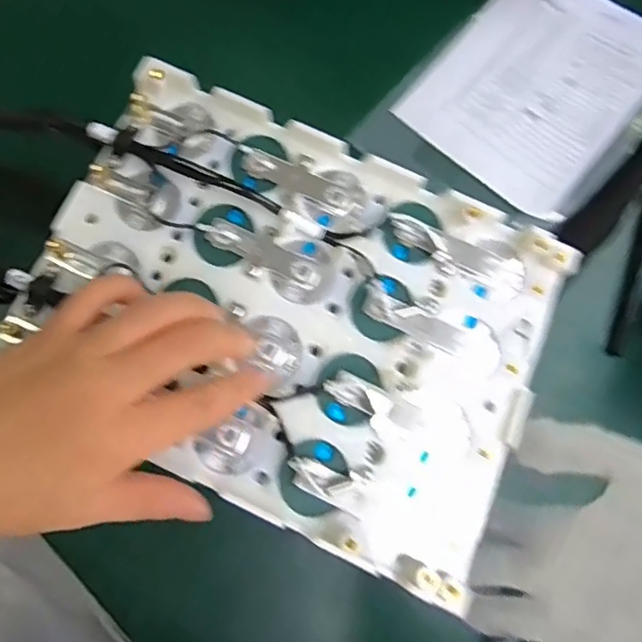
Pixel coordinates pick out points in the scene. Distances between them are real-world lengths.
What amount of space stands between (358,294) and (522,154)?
26.2 cm

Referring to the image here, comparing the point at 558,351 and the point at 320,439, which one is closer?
the point at 320,439

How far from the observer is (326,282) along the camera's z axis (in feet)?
0.961

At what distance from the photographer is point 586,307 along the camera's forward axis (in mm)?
482

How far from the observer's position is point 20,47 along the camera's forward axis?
18.61 inches

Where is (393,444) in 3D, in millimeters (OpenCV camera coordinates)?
(32, 56, 291)

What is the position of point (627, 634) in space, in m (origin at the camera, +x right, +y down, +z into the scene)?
(0.116, 0.120, 0.268)

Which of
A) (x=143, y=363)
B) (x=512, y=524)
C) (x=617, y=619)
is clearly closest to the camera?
(x=143, y=363)

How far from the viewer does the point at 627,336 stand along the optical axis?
473 mm

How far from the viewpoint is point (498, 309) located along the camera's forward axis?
1.010 feet

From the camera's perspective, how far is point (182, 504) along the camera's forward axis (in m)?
0.233

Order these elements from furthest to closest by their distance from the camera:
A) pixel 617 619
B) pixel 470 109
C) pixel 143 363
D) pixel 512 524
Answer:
pixel 470 109
pixel 512 524
pixel 617 619
pixel 143 363

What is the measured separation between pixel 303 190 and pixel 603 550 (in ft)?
0.664

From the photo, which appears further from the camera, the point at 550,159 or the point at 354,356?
the point at 550,159

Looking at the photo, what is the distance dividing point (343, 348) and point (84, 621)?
26.4 cm

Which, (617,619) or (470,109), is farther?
(470,109)

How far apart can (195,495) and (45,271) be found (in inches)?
4.96

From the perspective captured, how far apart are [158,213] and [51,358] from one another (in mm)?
98

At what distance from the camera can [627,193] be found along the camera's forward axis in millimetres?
492

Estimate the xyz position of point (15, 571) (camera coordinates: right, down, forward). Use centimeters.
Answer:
(-19.9, 16.1, 37.9)

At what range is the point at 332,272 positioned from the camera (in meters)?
0.294

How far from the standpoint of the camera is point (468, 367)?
0.301 meters

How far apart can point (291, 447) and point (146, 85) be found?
193 mm
